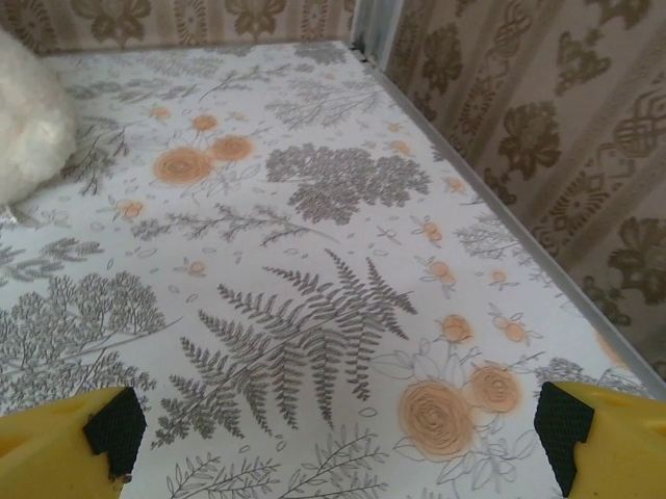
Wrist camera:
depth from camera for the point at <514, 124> 36 cm or so.
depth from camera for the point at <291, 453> 19 cm or so.
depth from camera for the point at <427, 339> 24 cm or so.
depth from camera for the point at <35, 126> 21 cm or so.
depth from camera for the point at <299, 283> 25 cm or so.
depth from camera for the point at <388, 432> 20 cm or so.
